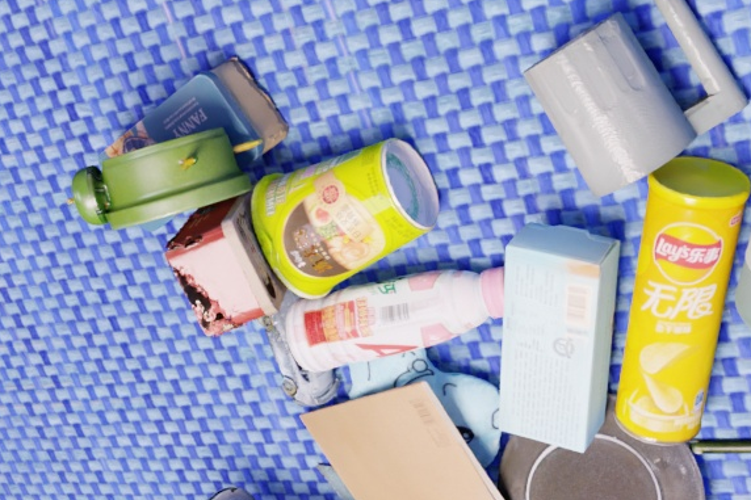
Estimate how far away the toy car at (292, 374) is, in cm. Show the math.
Edge pixels: (283, 298), (335, 398)
Real size: about 10.3 cm
Size in the image = sqrt((335 - 283)^2 + (398 - 298)^2) = 113 px
Focal length: about 1200 px
Distance = focal length * real size / size in the image = 1200 * 10.3 / 113 = 109.4 cm
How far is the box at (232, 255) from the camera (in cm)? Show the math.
Edge pixels: (200, 208), (245, 324)
Real size: about 10.4 cm
Size in the image = sqrt((245 - 200)^2 + (324 - 208)^2) = 124 px
Distance = focal length * real size / size in the image = 1200 * 10.4 / 124 = 100.6 cm
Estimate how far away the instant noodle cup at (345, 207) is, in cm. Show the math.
Edge pixels: (259, 246), (437, 187)
Real size: about 15.2 cm
Size in the image = sqrt((437 - 259)^2 + (246 - 187)^2) = 188 px
Distance = focal length * real size / size in the image = 1200 * 15.2 / 188 = 97.0 cm
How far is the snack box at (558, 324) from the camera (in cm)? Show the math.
Edge pixels: (565, 225), (549, 445)
Real size: about 17.1 cm
Size in the image = sqrt((565 - 549)^2 + (445 - 225)^2) = 221 px
Distance = focal length * real size / size in the image = 1200 * 17.1 / 221 = 92.9 cm
